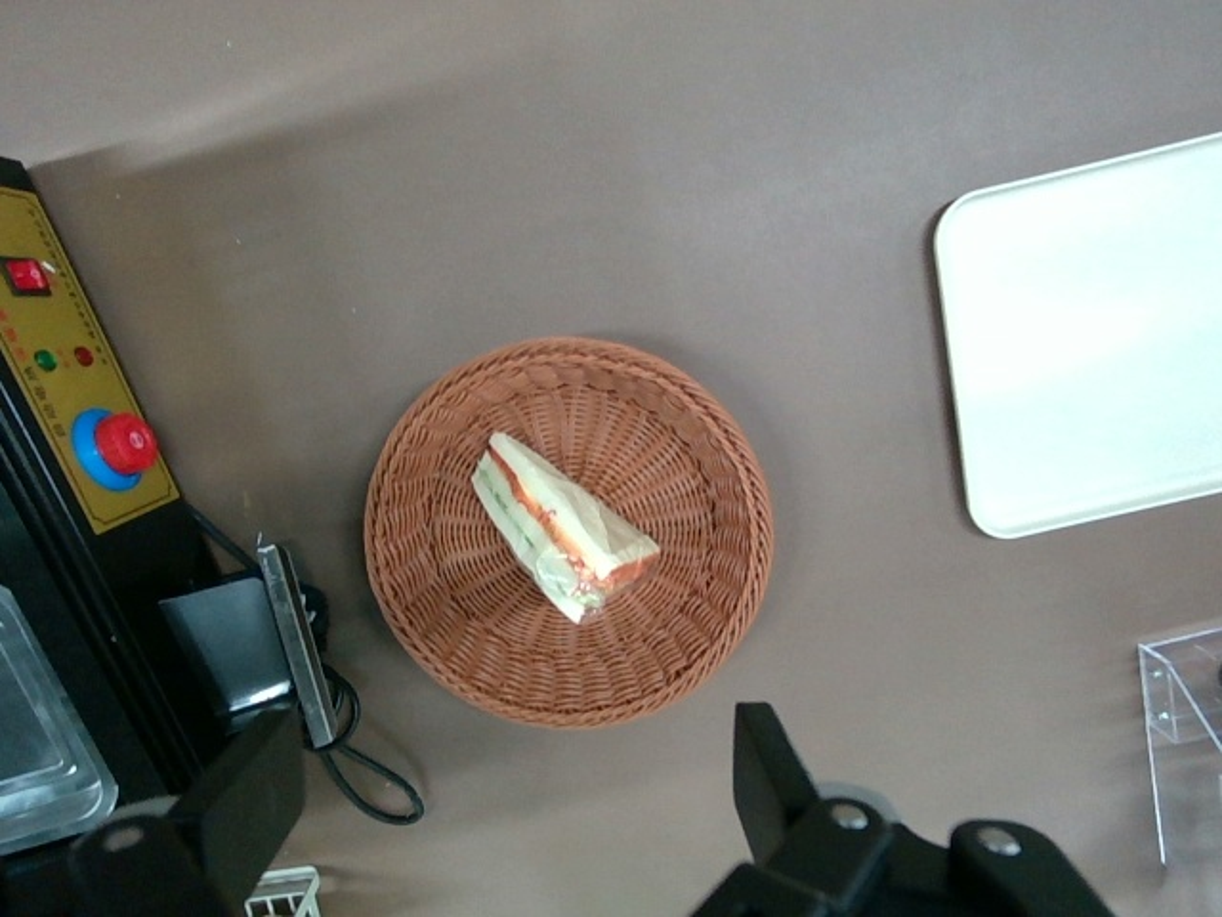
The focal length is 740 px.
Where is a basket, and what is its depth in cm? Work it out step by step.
Pixel: (440, 612)
Endpoints: (363, 533), (772, 533)
Span in pixels = 772 - 363 = 409 px
Real span ≈ 29.4 cm
Distance = focal length · real span / span in pixels = 740 · 29.4 / 409 = 53.2 cm
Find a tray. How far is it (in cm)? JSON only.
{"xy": [1089, 323], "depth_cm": 55.2}
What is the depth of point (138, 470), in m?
0.51
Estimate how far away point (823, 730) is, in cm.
62.7
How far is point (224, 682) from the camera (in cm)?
51.6
